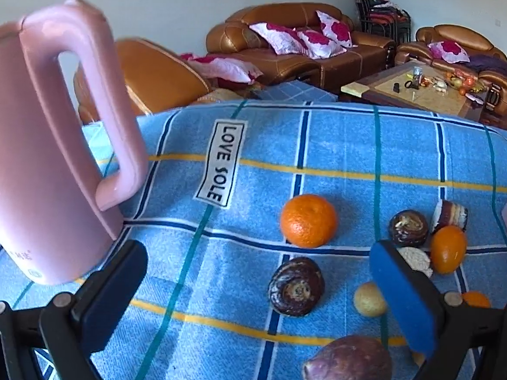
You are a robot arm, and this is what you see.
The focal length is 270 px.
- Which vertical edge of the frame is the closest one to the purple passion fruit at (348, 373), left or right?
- right
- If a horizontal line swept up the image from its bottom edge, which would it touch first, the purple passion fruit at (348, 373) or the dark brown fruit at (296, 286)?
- the purple passion fruit
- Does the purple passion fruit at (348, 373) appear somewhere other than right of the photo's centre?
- no
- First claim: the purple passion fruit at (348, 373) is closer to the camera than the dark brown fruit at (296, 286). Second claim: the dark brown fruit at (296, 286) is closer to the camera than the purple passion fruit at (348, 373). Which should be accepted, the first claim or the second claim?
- the first claim
